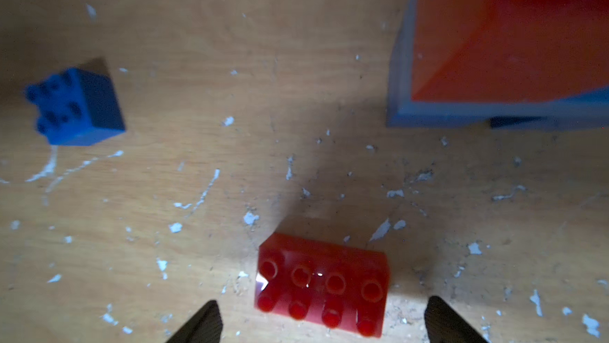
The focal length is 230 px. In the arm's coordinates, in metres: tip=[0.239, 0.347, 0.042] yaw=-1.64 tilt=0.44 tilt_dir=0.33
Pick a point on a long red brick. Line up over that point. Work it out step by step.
Long red brick: at (323, 285)
Where the gripper would land: (324, 291)
Error right in the picture: about -0.001 m
Error up in the picture: about 0.003 m
Picture right, in the arm's axes = (cos(yaw), sin(yaw)) = (cos(-1.64), sin(-1.64)) = (-0.069, -0.998)
Picture up, in the arm's axes = (-sin(yaw), cos(yaw)) = (0.998, -0.069)
Move = error right * picture right + error up * picture up = -0.001 * (-0.069, -0.998) + 0.003 * (0.998, -0.069) = (0.003, 0.001) m
Target = tip + move = (0.239, 0.347) + (0.003, 0.001) = (0.242, 0.348) m
Length of the move = sqrt(0.003^2 + 0.001^2) = 0.003 m
Lined up already (within 0.02 m)? 0.003 < 0.02, so yes
